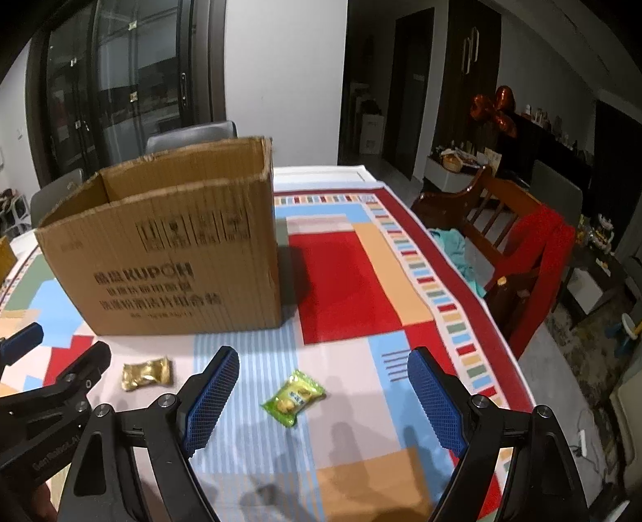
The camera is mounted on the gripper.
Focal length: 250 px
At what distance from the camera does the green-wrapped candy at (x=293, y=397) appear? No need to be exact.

18 cm

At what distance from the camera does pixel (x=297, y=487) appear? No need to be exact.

13 cm

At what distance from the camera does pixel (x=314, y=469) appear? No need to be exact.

14 cm

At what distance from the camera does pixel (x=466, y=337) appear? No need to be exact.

23 cm

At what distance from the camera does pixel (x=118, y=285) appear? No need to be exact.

17 cm

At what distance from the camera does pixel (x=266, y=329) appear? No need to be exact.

24 cm

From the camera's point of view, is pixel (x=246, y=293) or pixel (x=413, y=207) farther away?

pixel (x=413, y=207)

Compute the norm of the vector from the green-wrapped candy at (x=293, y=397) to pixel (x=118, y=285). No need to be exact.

18 cm

